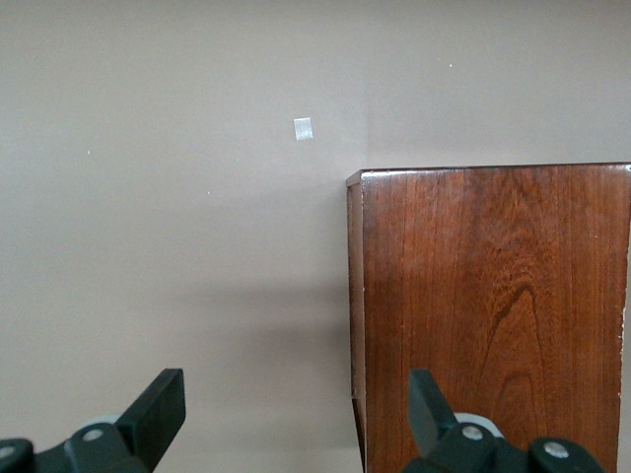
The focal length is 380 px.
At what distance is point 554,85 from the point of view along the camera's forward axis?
0.549 m

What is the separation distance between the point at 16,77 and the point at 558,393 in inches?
31.27

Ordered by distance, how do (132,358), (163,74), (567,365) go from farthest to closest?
1. (132,358)
2. (163,74)
3. (567,365)

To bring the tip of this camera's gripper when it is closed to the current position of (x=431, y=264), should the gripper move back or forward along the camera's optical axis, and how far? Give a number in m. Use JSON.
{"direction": "forward", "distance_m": 0.199}

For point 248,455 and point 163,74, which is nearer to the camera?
point 163,74

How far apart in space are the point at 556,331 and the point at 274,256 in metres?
0.367

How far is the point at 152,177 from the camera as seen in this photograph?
56.0 centimetres

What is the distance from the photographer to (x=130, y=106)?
1.800 feet

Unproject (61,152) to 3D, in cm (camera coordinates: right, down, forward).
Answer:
(-37.7, -13.0, 55.5)

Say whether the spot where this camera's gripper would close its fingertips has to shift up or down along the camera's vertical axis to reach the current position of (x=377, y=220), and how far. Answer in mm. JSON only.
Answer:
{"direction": "up", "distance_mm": 81}

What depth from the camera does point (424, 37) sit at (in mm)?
541

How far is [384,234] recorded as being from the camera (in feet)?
1.180

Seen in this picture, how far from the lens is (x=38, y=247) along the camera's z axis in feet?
1.872

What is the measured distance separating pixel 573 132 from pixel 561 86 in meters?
0.069

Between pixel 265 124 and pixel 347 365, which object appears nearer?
pixel 265 124

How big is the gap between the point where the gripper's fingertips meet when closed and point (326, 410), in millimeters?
482

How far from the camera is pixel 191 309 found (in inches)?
22.90

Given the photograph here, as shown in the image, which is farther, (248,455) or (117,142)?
(248,455)

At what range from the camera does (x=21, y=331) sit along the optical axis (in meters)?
0.584

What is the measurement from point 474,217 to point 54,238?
0.583 meters

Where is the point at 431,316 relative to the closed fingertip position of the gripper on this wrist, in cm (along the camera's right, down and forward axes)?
(11.9, 1.1, 20.4)

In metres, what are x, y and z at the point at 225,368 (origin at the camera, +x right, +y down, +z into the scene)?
(-0.145, 0.198, 0.592)

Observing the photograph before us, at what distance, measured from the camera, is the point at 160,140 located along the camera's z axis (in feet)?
1.817

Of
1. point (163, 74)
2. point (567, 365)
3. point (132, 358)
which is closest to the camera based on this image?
point (567, 365)

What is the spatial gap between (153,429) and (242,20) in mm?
558

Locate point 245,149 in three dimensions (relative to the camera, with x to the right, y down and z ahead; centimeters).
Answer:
(-10.7, -13.3, 55.6)

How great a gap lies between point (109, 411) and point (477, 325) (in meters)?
0.567
